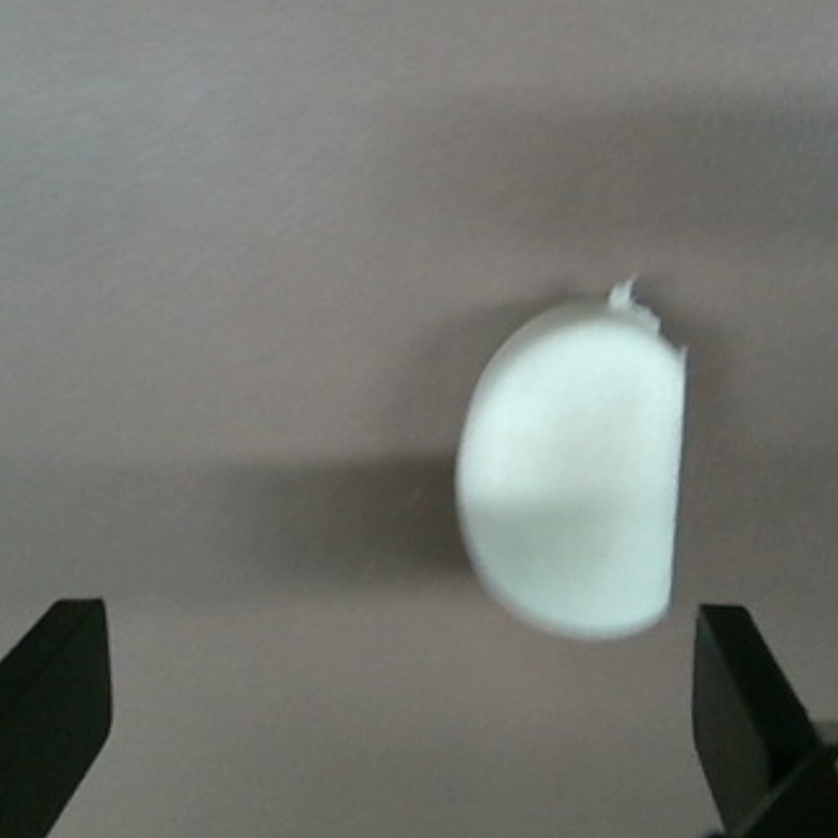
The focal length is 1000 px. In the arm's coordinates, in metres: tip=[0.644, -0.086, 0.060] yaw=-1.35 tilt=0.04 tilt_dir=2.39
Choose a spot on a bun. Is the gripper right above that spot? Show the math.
Bun: at (577, 469)
Going straight down, the gripper lands at: (427, 526)
Gap right in the image ≈ 0.032 m
Gap up in the image ≈ 0.022 m
Image right, in the arm's axes = (cos(yaw), sin(yaw)) = (cos(-1.35), sin(-1.35)) = (0.219, -0.976)
Image up, in the arm's axes = (-sin(yaw), cos(yaw)) = (0.976, 0.219)
Move = gap right × image right + gap up × image up = 0.032 × (0.219, -0.976) + 0.022 × (0.976, 0.219) = (0.028, -0.026) m
Target = tip + move = (0.644, -0.086) + (0.028, -0.026) = (0.672, -0.112) m
Distance to move = √(0.028² + (-0.026)²) = 0.038 m
Lined up (within 0.02 m)? 0.038 ≥ 0.02, so no
